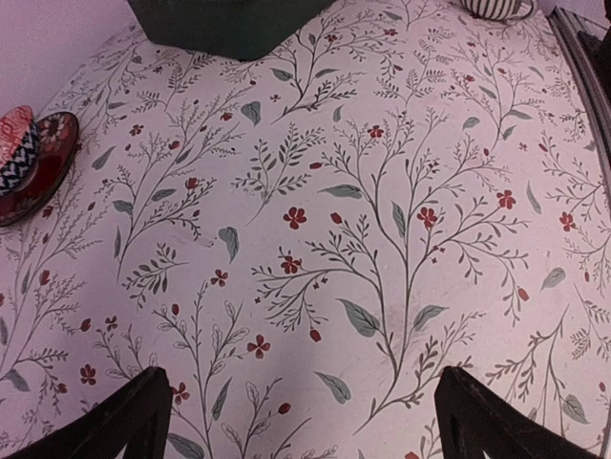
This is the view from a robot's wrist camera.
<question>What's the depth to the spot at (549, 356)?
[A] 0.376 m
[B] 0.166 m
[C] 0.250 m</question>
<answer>B</answer>
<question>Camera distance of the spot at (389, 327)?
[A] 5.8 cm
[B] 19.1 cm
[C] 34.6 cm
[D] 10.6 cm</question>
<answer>B</answer>
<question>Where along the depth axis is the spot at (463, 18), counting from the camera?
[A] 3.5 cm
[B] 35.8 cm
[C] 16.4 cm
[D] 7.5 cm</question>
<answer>B</answer>
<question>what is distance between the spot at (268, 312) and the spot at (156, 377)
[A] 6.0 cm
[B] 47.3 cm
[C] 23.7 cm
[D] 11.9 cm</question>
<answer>D</answer>
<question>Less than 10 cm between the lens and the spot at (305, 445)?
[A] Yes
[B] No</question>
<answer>B</answer>
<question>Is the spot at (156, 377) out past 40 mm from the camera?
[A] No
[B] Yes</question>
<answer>B</answer>
